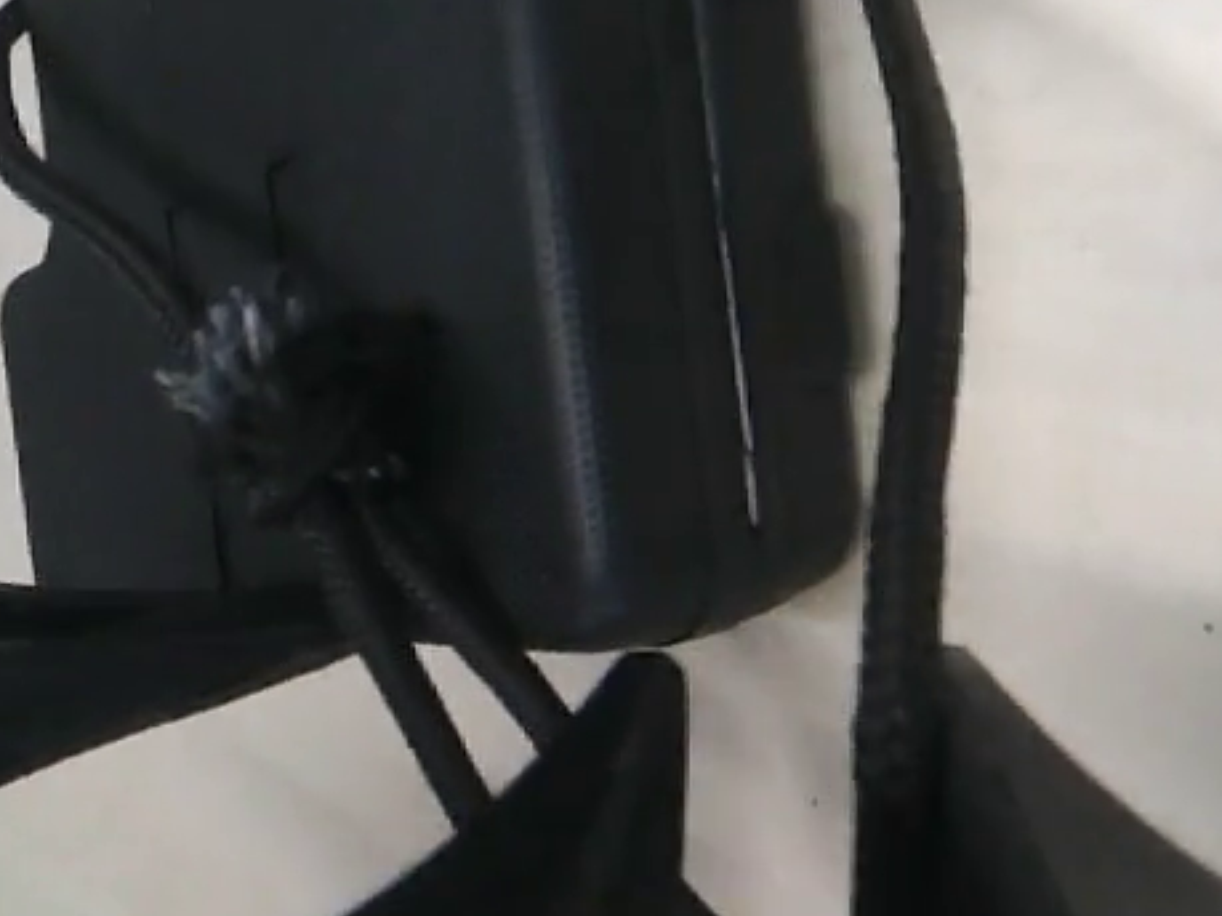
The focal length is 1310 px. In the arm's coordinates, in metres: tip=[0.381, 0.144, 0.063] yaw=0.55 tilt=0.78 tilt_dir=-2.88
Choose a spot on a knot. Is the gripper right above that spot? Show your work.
Knot: at (264, 387)
Going straight down, the gripper lands at: (1163, 630)
Gap right in the picture ≈ -0.102 m
Gap up in the picture ≈ 0.029 m
Picture right, in the arm's axes = (cos(yaw), sin(yaw)) = (cos(0.55), sin(0.55)) = (0.853, 0.523)
Picture up, in the arm's axes = (-sin(yaw), cos(yaw)) = (-0.523, 0.853)
Move = gap right × picture right + gap up × picture up = -0.102 × (0.853, 0.523) + 0.029 × (-0.523, 0.853) = (-0.102, -0.029) m
New position = tip + move = (0.381, 0.144) + (-0.102, -0.029) = (0.279, 0.115) m
Distance to move = √((-0.102)² + (-0.029)²) = 0.106 m
Lined up (within 0.02 m)? 0.106 ≥ 0.02, so no
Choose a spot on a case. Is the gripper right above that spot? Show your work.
Case: at (437, 94)
Going straight down, the gripper lands at: (1163, 630)
Gap right in the picture ≈ -0.088 m
Gap up in the picture ≈ 0.070 m
Picture right, in the arm's axes = (cos(yaw), sin(yaw)) = (cos(0.55), sin(0.55)) = (0.853, 0.523)
Picture up, in the arm's axes = (-sin(yaw), cos(yaw)) = (-0.523, 0.853)
Move = gap right × picture right + gap up × picture up = -0.088 × (0.853, 0.523) + 0.070 × (-0.523, 0.853) = (-0.112, 0.014) m
New position = tip + move = (0.381, 0.144) + (-0.112, 0.014) = (0.269, 0.158) m
Distance to move = √((-0.112)² + 0.014²) = 0.113 m
Lined up (within 0.02 m)? 0.113 ≥ 0.02, so no
